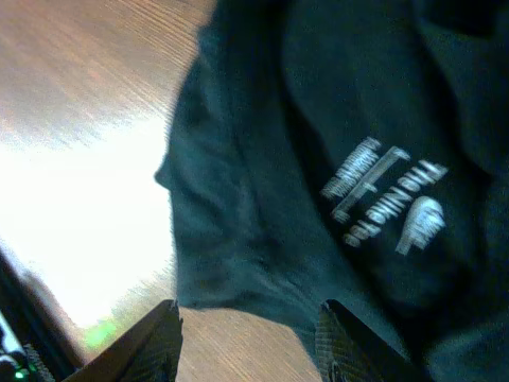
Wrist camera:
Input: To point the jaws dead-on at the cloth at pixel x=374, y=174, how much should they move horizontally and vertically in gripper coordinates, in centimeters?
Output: right by 4.7cm, up by 2.3cm
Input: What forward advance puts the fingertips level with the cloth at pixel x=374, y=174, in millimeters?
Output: around 47mm
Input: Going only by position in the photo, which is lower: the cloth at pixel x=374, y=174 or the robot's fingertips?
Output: the robot's fingertips
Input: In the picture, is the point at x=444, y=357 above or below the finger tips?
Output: below
